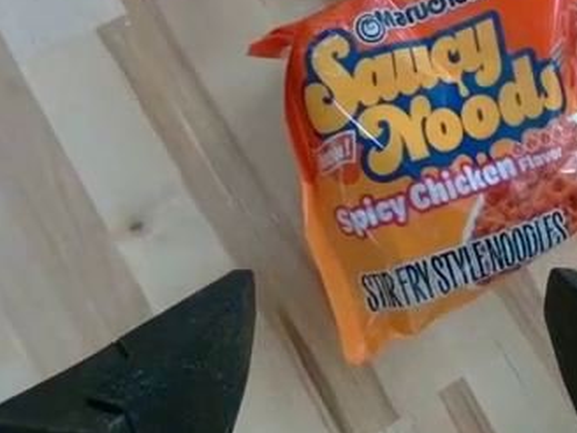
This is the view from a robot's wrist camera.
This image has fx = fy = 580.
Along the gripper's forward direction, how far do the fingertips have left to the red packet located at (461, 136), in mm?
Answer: Roughly 91 millimeters.
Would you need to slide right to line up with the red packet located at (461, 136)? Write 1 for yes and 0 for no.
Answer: 1
